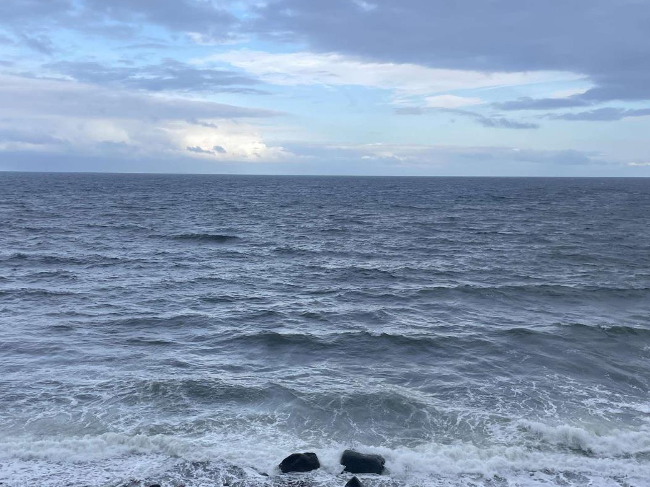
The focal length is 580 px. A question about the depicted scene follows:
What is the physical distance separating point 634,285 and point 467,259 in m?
10.6

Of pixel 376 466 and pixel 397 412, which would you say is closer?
pixel 376 466

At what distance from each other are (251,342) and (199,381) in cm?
402

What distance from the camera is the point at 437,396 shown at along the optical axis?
15603 mm

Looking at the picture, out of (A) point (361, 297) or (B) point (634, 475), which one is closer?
(B) point (634, 475)

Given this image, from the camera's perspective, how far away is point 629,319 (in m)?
23.6

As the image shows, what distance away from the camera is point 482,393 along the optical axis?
1583 centimetres

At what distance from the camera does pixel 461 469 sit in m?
11.4

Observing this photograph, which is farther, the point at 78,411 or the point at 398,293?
the point at 398,293

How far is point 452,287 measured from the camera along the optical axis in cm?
2955

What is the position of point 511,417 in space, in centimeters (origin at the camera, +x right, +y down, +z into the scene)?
(455, 427, 1417)

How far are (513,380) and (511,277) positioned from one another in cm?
1634

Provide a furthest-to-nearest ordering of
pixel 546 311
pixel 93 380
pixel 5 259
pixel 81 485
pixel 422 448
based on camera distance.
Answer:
pixel 5 259 > pixel 546 311 > pixel 93 380 > pixel 422 448 > pixel 81 485

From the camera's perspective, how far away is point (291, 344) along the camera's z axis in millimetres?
19824

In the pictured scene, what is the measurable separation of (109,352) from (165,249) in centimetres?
2351

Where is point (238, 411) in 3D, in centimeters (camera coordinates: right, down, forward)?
(-216, 421, 1427)

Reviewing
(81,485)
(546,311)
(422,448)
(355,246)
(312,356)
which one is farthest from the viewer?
(355,246)

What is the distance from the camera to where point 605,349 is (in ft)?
65.5

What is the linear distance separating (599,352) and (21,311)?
2167cm

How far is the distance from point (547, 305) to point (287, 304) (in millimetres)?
11583

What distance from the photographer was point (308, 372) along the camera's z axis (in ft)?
56.2

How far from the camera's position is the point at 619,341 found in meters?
20.8

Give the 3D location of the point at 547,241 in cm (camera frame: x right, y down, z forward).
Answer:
(1801, -5, 4783)
